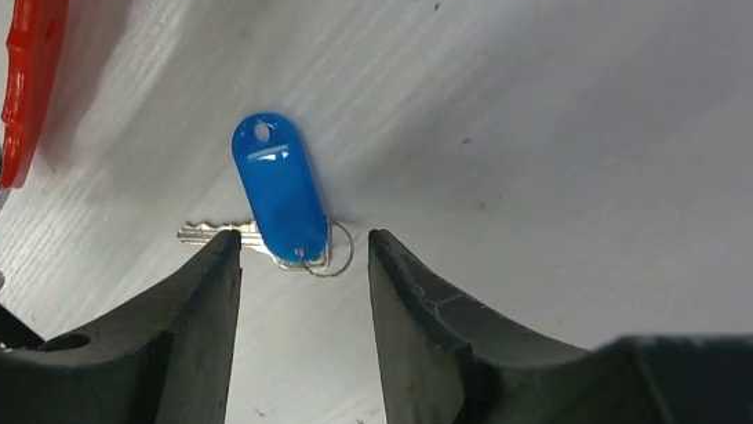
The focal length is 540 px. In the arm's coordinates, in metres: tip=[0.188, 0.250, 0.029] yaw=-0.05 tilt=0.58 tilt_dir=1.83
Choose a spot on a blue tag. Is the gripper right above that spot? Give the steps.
Blue tag: at (266, 145)
Where the gripper would land: (314, 218)
Gap right in the image ≈ -0.014 m
Gap up in the image ≈ 0.021 m
Image right, in the arm's axes = (cos(yaw), sin(yaw)) = (cos(-0.05), sin(-0.05)) = (0.999, -0.050)
Image up, in the arm's axes = (-sin(yaw), cos(yaw)) = (0.050, 0.999)
Move = gap right × image right + gap up × image up = -0.014 × (0.999, -0.050) + 0.021 × (0.050, 0.999) = (-0.013, 0.022) m
New position = tip + move = (0.188, 0.250) + (-0.013, 0.022) = (0.175, 0.272) m
Length of the move = √((-0.013)² + 0.022²) = 0.026 m
Lined up (within 0.02 m)? 0.026 ≥ 0.02, so no
